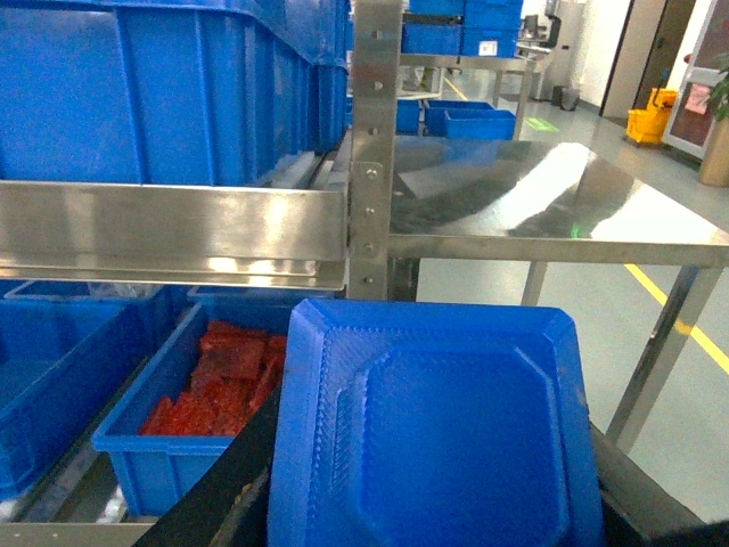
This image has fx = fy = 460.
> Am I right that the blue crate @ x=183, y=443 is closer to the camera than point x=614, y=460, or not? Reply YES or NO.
NO
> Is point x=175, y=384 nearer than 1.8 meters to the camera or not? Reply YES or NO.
YES
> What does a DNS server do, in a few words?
Translates domain names to IP addresses
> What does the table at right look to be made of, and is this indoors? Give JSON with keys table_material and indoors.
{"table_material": "metal", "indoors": true}
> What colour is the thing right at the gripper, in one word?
Blue
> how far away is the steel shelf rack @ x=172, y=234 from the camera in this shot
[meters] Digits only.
0.432
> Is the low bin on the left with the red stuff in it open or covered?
It's open at the top.
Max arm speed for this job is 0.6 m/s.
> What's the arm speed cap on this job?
The arm speed is capped at 0.6 m/s.
